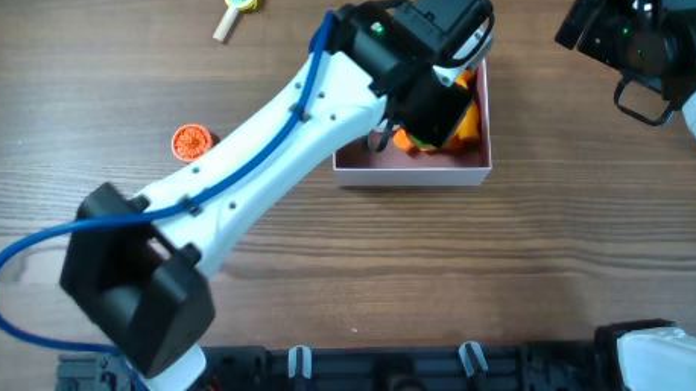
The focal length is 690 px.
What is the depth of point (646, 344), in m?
0.635
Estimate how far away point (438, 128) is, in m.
0.662
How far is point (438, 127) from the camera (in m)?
0.662
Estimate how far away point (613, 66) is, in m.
0.659
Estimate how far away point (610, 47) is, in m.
0.657
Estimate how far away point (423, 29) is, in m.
0.555
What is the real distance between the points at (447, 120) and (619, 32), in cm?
17.7
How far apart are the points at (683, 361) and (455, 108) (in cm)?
28.6
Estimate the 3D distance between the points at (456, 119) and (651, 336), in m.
0.273
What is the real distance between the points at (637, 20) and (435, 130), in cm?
20.5
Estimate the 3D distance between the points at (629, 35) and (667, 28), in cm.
10.6
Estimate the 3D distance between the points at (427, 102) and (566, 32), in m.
0.171
